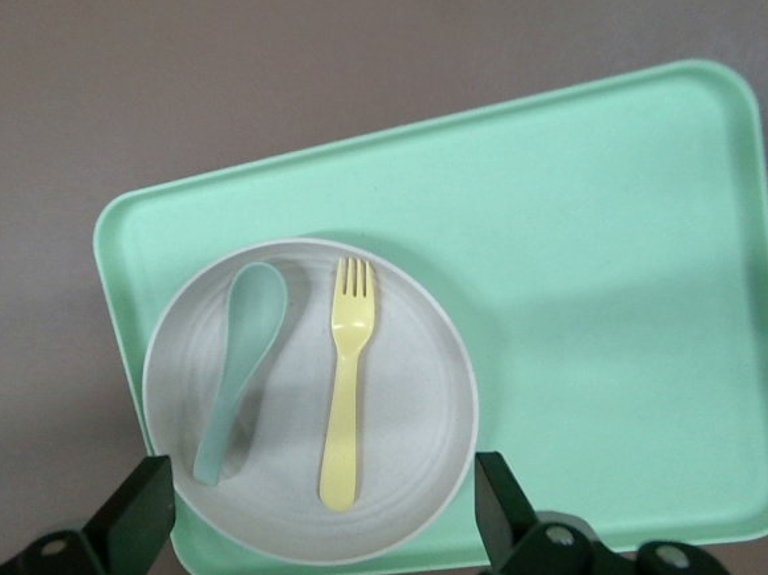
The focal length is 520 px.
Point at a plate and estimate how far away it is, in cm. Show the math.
Pixel: (422, 406)
Edges: (145, 416), (474, 388)
Apparent size = sqrt((474 - 145)^2 + (416 - 388)^2) = 330 px
True size: about 19.4 cm
Depth = focal length * true size / apparent size = 520 * 19.4 / 330 = 30.6 cm
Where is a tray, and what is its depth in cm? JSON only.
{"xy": [622, 247], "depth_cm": 28.3}
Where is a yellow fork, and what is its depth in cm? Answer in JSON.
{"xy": [344, 387], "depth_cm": 30.7}
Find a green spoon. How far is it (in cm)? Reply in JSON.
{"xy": [234, 366], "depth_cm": 30.5}
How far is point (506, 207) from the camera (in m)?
0.289
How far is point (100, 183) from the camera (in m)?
0.324
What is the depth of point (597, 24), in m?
0.272
